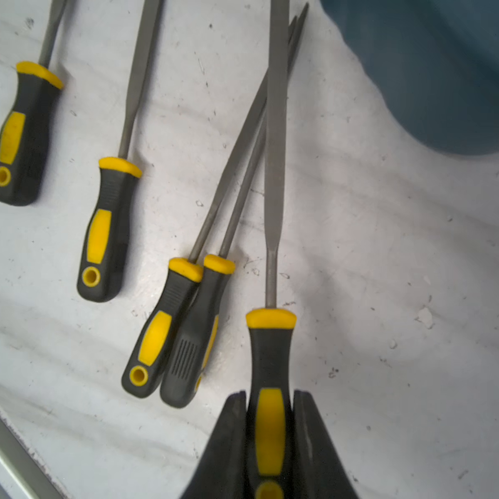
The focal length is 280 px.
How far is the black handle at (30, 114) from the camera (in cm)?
12.1
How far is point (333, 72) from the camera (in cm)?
13.0
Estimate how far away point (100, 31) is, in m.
0.138
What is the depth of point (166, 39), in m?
0.135
